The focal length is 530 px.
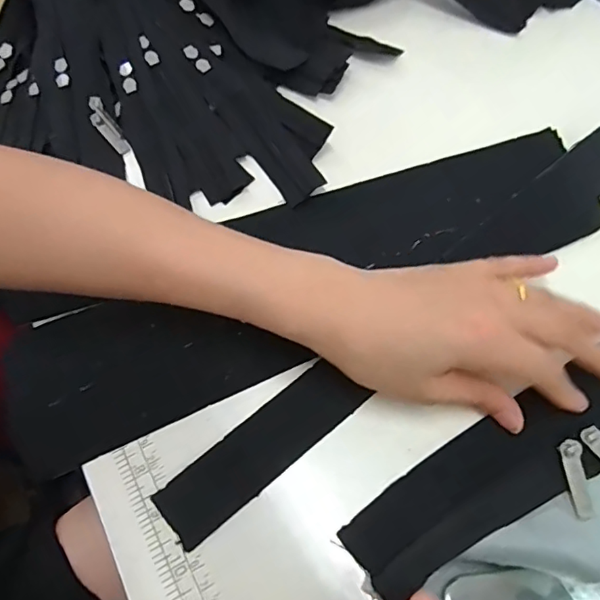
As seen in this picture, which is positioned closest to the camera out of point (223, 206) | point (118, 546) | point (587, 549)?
point (587, 549)

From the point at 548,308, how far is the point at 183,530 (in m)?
0.228

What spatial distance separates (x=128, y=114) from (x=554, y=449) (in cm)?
37.3

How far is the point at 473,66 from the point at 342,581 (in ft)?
1.283

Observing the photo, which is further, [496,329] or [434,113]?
[434,113]

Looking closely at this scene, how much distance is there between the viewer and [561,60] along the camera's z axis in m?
0.428

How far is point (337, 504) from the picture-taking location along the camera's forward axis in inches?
11.28

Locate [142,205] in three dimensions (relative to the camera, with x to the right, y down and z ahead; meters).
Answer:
(-0.081, -0.048, 0.268)

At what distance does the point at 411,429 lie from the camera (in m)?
0.303

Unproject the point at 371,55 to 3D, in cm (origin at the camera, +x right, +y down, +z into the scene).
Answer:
(6.0, -20.4, 44.0)

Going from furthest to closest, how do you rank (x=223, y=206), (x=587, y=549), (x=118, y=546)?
(x=223, y=206) → (x=118, y=546) → (x=587, y=549)

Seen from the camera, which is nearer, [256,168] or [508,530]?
[508,530]

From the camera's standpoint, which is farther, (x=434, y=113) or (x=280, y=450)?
(x=434, y=113)

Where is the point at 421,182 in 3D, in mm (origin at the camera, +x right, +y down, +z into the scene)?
(86, -84, 377)

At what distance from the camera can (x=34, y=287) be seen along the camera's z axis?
27.0cm

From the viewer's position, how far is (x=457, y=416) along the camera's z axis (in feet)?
1.005

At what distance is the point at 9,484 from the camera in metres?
0.602

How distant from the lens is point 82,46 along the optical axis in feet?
1.354

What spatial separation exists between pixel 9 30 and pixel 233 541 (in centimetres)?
44.8

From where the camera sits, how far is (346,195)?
0.375 m

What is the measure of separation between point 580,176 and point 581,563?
23.6 centimetres

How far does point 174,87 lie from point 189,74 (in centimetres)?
1.6

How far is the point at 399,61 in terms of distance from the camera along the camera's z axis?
439 mm
